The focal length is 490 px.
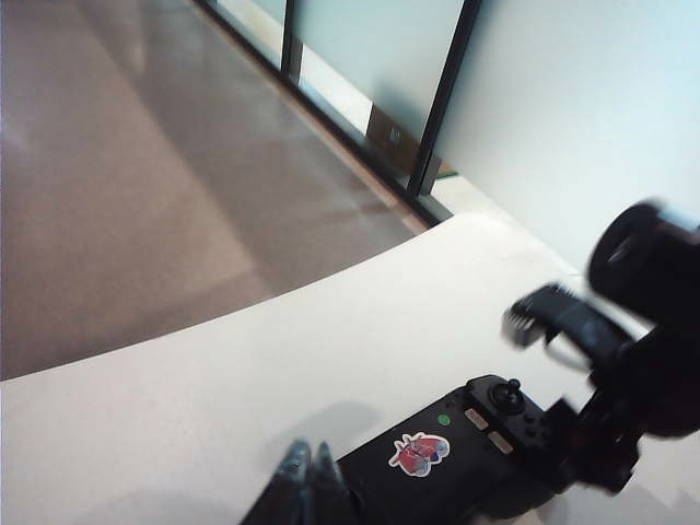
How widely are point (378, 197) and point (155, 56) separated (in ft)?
4.719

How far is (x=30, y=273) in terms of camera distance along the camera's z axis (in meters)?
1.382

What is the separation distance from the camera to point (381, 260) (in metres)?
0.578

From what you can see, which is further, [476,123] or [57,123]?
[57,123]

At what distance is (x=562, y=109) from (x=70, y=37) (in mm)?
2392

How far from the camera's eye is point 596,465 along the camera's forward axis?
344 millimetres

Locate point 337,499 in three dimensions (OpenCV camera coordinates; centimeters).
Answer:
(-0.3, 3.8, 7.9)

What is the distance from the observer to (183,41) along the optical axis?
2714 mm

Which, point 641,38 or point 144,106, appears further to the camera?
point 144,106

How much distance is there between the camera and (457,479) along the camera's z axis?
0.364 m

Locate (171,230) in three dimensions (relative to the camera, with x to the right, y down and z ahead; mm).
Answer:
(-611, -109, 1618)

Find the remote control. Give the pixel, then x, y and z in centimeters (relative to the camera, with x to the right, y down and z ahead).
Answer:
(459, 453), at (7.7, 14.5, 38.2)

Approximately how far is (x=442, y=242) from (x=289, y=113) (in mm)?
1921

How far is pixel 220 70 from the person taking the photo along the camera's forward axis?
8.338 ft

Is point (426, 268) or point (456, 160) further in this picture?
point (456, 160)

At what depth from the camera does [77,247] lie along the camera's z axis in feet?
4.869

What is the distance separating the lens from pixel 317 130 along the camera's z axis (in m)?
2.304
